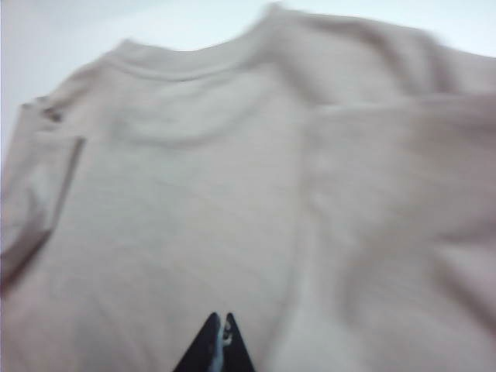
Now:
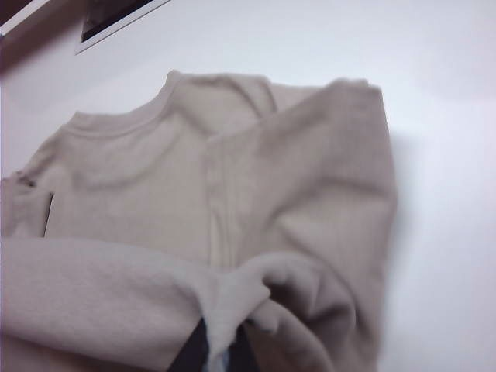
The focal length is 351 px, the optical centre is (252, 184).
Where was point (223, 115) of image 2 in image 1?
[347, 78]
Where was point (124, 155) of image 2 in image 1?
[186, 106]
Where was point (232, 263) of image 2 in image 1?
[343, 294]
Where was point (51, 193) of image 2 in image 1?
[83, 137]
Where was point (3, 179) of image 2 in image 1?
[22, 104]
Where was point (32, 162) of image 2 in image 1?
[61, 92]
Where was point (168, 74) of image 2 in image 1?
[267, 5]
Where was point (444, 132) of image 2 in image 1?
out of view
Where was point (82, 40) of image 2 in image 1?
out of view
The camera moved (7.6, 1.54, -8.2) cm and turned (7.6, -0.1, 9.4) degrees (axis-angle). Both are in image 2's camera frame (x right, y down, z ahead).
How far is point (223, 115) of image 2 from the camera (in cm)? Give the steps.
Match in image 1: (347, 78)
Lens distortion: small
Corrected for the turn = (347, 78) rotated by (-7.6, 0.1, -9.4) degrees = (330, 113)
Parallax in x = 330 - 223 = 107 px
Pixels from centre = 330 - 252 = 78 px
Depth = (focal length * move right - pixels from centre * move ahead) / parallax = (351 * 7.6 - 78 * (-8.2)) / 107 = (2667.6 - (-639.6)) / 107 = 3307.2 / 107 = 30.9 cm
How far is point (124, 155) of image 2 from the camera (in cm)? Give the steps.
Match in image 1: (186, 106)
Lens distortion: small
Corrected for the turn = (186, 106) rotated by (-7.6, 0.1, -9.4) degrees = (180, 165)
Parallax in x = 180 - 124 = 56 px
Pixels from centre = 180 - 252 = -72 px
Depth = (focal length * move right - pixels from centre * move ahead) / parallax = (351 * 7.6 - (-72) * (-8.2)) / 56 = (2667.6 - 590.4) / 56 = 2077.2 / 56 = 37.1 cm
